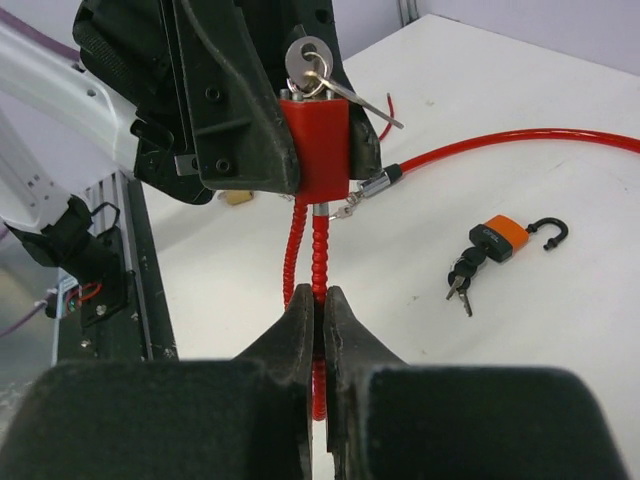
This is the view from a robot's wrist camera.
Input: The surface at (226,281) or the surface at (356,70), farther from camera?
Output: surface at (356,70)
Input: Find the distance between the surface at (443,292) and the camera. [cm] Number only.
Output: 40.6
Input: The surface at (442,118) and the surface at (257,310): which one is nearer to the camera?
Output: surface at (257,310)
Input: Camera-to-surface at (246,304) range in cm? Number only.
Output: 47.9
